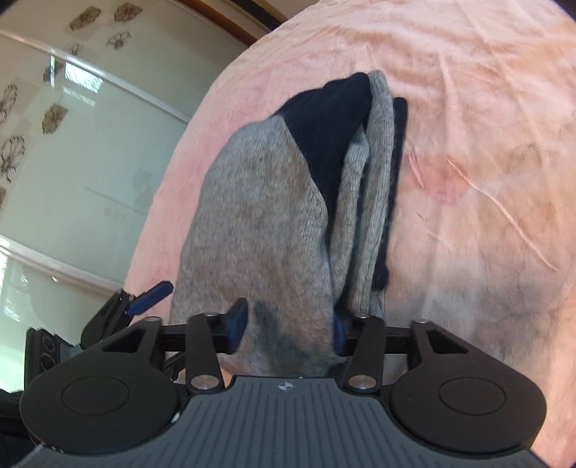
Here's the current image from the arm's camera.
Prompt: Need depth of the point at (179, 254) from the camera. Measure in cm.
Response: 39.6 cm.

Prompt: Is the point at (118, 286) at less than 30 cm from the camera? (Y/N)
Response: N

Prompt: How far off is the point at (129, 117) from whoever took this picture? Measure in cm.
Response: About 87.4 cm.

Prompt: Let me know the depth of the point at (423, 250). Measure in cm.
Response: Looks like 13.3 cm.

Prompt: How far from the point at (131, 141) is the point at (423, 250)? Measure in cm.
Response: About 109.8 cm, straight-line.

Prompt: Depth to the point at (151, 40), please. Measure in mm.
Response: Approximately 937 mm.

